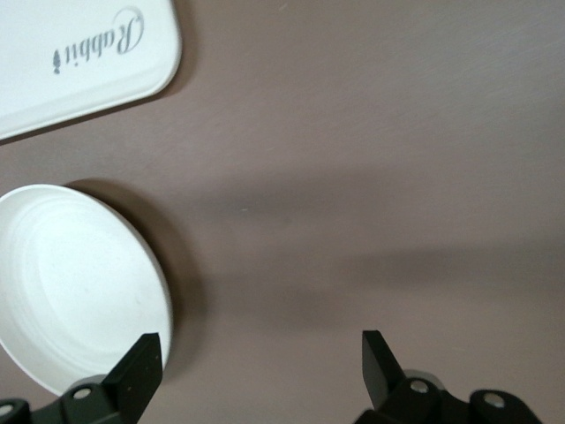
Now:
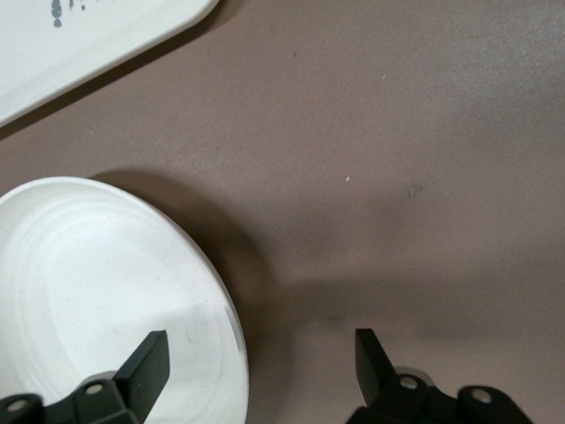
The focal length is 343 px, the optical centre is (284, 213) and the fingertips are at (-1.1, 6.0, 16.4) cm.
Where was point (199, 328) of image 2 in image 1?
[144, 294]
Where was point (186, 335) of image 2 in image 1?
[135, 298]
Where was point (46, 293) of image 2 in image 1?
[36, 259]
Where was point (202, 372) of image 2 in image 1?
[145, 324]
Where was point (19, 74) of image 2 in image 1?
[25, 102]
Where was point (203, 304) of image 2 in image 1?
[148, 279]
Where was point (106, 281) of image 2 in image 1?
[81, 255]
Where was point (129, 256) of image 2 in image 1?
[99, 240]
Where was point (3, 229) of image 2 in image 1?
[4, 216]
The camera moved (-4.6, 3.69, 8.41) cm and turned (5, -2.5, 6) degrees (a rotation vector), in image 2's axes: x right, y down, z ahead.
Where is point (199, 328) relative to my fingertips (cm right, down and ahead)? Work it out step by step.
In image 1: (144, 294)
Lens distortion: small, but the point shifts too little to triangulate reliably
Estimated depth ≈ 18.8 cm
Right of the camera = (x − centre x) × depth ÷ focal length = (199 − 284) × 18.8 ÷ 343 = -4.7 cm
Down from the camera = (y − centre y) × depth ÷ focal length = (328 − 213) × 18.8 ÷ 343 = 6.3 cm
Offset = (right, down, depth) − fingertips = (-4.7, 6.3, 18.8) − (-1.1, 6.0, 16.4) = (-3.6, 0.3, 2.4) cm
Between the fingers? no
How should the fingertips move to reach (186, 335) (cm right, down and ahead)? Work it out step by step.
In image 1: (135, 298)
Lens distortion: small, but the point shifts too little to triangulate reliably
Estimated depth ≈ 19.1 cm
Right of the camera = (x − centre x) × depth ÷ focal length = (186 − 284) × 19.1 ÷ 343 = -5.5 cm
Down from the camera = (y − centre y) × depth ÷ focal length = (335 − 213) × 19.1 ÷ 343 = 6.8 cm
Offset = (right, down, depth) − fingertips = (-5.5, 6.8, 19.1) − (-1.1, 6.0, 16.4) = (-4.4, 0.8, 2.7) cm
Between the fingers? no
